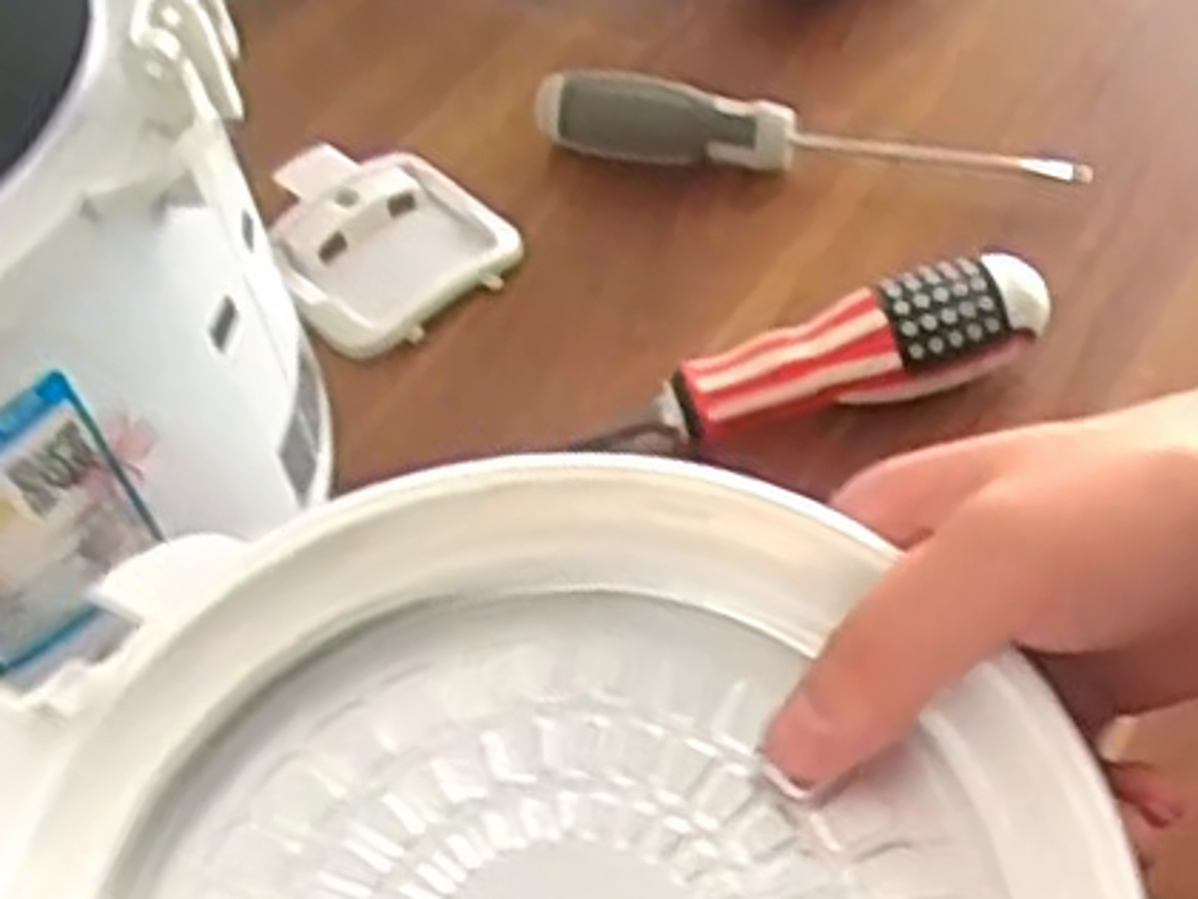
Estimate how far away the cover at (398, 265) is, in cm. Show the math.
Edge pixels: (274, 250), (525, 250)
Real span across the line of sight ≈ 8.4 cm
Apparent span = 525 - 274 = 251 px
Focal length ≈ 1710 px
Distance from the camera = focal length * real span / apparent span = 1710 * 8.4 / 251 = 57.2 cm
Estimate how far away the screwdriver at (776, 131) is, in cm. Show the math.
Edge pixels: (534, 103), (1092, 173)
Real span across the line of sight ≈ 19.4 cm
Apparent span = sqrt((1092 - 534)^2 + (173 - 103)^2) = 562 px
Distance from the camera = focal length * real span / apparent span = 1710 * 19.4 / 562 = 59.0 cm
